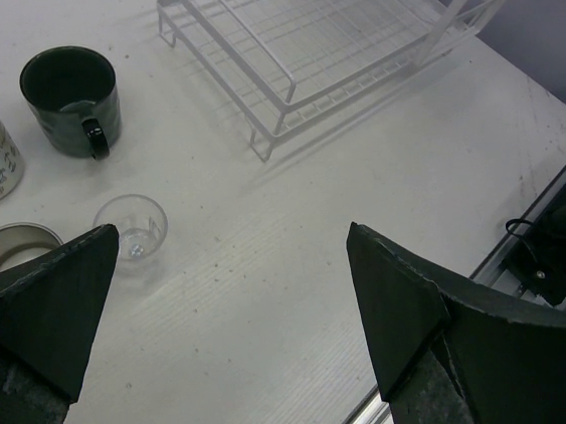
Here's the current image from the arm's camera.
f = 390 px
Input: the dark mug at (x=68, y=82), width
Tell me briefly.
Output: For the dark mug at (x=68, y=82), the width is 8.1 centimeters.
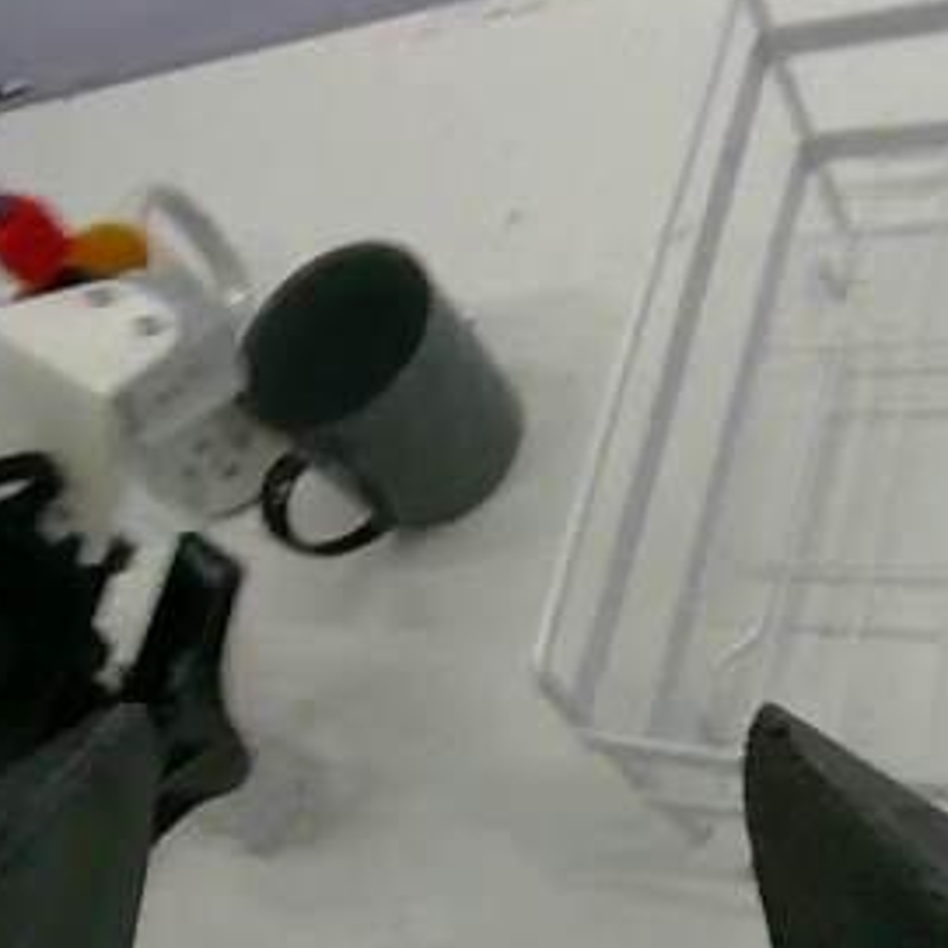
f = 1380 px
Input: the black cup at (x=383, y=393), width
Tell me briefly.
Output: For the black cup at (x=383, y=393), the width is 9.0 centimeters.
